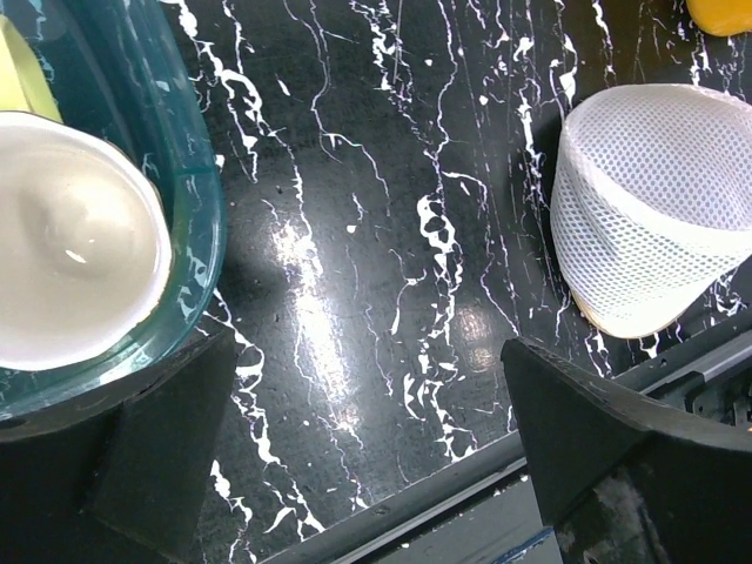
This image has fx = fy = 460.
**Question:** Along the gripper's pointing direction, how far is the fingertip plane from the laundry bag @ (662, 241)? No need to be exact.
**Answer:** 13 cm

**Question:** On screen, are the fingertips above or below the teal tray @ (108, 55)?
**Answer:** below

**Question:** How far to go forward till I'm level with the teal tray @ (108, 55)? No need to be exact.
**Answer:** 17 cm

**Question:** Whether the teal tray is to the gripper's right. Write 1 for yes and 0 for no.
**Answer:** 0

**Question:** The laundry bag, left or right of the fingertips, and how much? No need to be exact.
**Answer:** right 18 cm

